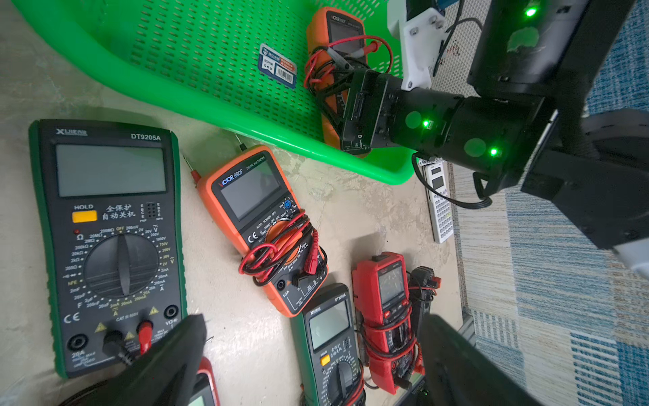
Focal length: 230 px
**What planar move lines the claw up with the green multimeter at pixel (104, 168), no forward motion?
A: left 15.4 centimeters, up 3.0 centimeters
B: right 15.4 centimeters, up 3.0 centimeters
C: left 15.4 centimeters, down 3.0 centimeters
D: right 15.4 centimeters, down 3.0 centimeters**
A: left 15.4 centimeters, up 3.0 centimeters

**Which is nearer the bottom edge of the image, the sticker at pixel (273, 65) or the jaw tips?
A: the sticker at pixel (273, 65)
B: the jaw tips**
B: the jaw tips

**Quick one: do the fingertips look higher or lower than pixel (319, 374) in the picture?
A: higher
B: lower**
A: higher

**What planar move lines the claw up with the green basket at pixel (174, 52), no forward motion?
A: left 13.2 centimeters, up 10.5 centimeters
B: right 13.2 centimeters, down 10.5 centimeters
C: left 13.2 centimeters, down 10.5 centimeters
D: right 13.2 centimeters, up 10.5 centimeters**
A: left 13.2 centimeters, up 10.5 centimeters

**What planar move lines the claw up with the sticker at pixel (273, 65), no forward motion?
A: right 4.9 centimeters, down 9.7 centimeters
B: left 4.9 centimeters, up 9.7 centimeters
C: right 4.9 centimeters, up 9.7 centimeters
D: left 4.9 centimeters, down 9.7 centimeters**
B: left 4.9 centimeters, up 9.7 centimeters

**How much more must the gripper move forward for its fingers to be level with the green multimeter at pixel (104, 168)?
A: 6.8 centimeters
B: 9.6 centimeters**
B: 9.6 centimeters

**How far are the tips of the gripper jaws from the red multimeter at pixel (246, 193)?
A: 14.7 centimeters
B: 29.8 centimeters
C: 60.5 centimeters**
A: 14.7 centimeters

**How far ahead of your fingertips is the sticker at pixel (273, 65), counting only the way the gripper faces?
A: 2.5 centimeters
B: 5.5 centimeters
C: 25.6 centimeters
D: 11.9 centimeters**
C: 25.6 centimeters

